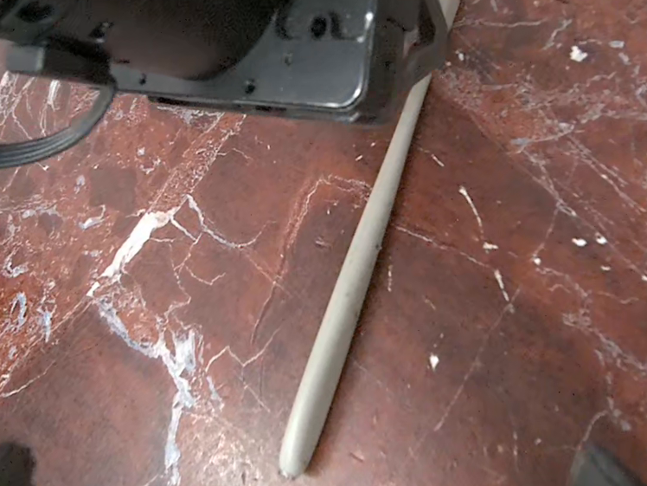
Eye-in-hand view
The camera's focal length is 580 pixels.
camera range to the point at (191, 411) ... 23.3 cm.
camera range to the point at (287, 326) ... 22.6 cm.
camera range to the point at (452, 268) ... 20.8 cm.
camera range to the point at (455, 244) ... 20.9 cm.
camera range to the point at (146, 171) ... 27.6 cm.
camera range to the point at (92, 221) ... 28.0 cm.
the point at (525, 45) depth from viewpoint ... 21.8 cm.
